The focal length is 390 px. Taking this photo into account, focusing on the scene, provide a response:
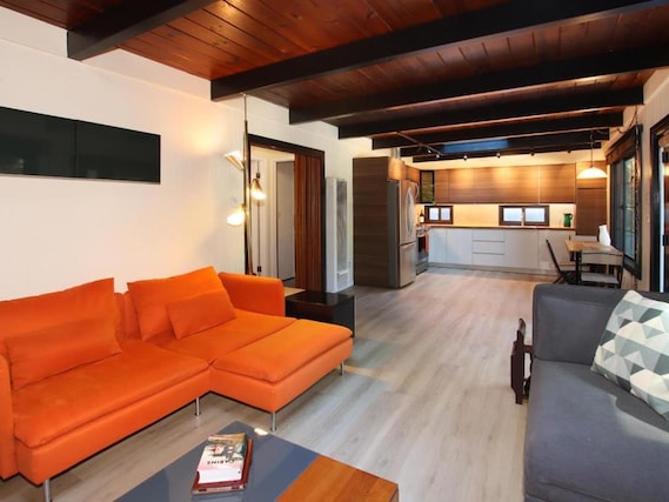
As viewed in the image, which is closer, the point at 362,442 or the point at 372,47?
the point at 362,442

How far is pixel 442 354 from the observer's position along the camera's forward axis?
367 cm

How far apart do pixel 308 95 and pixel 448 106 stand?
5.57 feet

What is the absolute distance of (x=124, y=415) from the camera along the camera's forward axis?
213cm

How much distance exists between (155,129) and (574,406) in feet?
11.6

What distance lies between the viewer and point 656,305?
1.92 meters

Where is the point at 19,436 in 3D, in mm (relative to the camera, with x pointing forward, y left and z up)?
(1831, 1418, -838)

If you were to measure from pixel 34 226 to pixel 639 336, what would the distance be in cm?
361

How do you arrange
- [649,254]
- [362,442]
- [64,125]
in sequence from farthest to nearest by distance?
1. [649,254]
2. [64,125]
3. [362,442]

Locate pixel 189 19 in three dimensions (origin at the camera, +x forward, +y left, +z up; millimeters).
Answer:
(2668, 962, 1547)

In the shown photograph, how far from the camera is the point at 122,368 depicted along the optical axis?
237 centimetres

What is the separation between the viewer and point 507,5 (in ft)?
7.62

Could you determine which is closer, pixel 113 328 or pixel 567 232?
pixel 113 328

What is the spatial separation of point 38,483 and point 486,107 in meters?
5.11

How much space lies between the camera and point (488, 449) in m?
2.20

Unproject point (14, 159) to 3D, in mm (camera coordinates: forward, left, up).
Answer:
(2554, 2007, 577)

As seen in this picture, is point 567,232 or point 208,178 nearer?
point 208,178

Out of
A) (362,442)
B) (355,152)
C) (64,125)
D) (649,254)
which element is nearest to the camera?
(362,442)

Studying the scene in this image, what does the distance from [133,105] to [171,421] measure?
7.97 ft

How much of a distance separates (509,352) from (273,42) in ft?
11.1

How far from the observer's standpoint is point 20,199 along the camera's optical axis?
8.57 ft

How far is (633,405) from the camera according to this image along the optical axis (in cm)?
172

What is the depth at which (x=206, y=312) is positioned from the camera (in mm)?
3135
